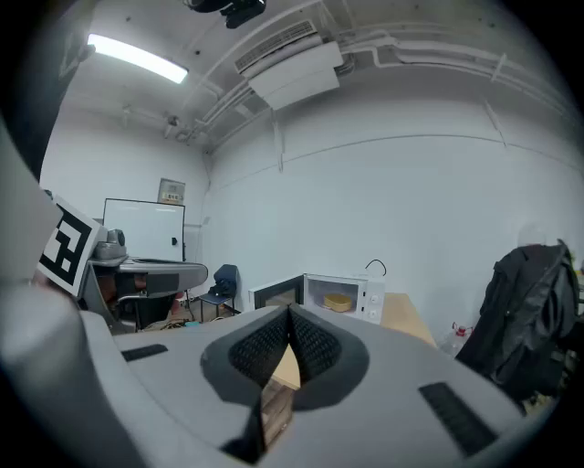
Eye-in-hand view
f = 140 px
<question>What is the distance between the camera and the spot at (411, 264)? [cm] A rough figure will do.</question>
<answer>I'd say 86 centimeters.</answer>
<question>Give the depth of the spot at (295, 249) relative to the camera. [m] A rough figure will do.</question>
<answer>It's about 1.36 meters away.</answer>
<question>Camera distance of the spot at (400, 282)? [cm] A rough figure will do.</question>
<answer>The depth is 90 centimeters.</answer>
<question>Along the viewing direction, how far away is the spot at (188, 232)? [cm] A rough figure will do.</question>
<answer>200 centimeters.</answer>
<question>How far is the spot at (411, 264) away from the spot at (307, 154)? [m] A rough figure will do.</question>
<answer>Estimated: 1.42 meters.</answer>
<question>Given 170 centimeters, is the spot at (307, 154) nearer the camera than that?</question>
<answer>yes</answer>
